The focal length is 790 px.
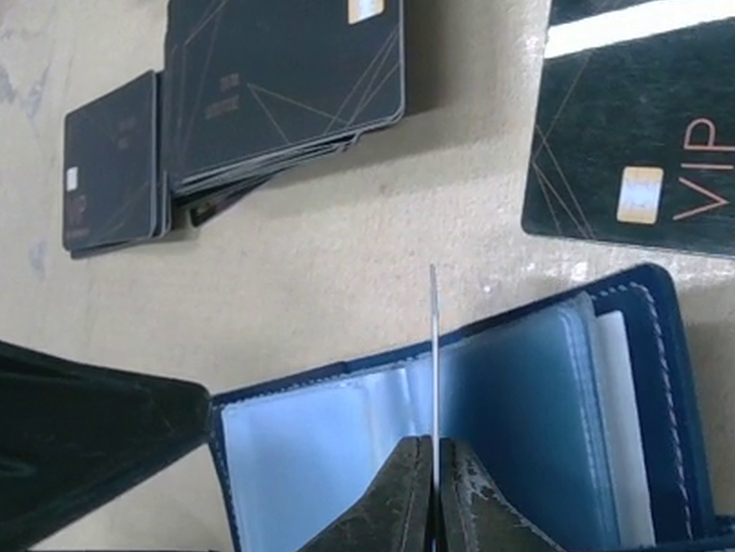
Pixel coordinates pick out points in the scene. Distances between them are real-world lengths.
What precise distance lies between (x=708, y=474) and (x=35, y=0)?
0.348m

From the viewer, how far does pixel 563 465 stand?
146mm

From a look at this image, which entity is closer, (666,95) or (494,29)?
(666,95)

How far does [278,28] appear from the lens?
20.1 centimetres

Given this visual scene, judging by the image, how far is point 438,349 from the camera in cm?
17.7

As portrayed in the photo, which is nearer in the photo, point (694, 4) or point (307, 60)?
point (694, 4)

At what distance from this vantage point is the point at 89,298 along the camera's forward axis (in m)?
0.321

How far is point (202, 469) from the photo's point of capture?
0.852 feet

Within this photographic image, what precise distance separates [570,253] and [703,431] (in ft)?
0.150

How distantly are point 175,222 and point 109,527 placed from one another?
120 millimetres

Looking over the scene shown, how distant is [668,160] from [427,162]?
0.063m

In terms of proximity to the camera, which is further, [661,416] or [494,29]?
[494,29]

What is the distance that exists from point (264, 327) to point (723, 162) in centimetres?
14.2

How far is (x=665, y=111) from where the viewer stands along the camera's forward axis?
151 millimetres

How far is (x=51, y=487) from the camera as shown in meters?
0.152

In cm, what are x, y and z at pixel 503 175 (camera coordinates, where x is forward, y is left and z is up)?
(17.8, -3.1, 2.3)

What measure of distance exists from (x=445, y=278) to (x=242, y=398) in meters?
0.079

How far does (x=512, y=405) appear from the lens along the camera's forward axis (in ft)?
0.514

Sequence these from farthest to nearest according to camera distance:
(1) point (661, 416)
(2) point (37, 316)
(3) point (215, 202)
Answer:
(2) point (37, 316) > (3) point (215, 202) > (1) point (661, 416)

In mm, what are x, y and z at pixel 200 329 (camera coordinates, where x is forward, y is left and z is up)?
(263, 54, -18)

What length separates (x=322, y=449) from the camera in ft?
0.666

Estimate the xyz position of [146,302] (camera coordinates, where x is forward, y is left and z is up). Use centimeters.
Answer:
(29.0, 7.8, -1.0)

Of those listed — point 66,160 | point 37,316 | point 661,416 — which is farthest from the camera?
point 37,316
